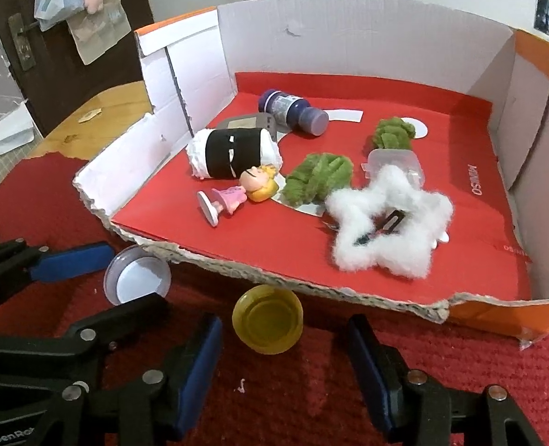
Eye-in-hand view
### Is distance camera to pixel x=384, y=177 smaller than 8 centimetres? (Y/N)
N

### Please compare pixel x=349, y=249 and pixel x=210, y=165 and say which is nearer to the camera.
Pixel x=349, y=249

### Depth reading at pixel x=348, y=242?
13.0 centimetres

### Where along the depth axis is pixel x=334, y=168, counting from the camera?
15.1 centimetres

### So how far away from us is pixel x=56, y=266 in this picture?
13.3 centimetres

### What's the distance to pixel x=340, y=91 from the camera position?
25.0 centimetres

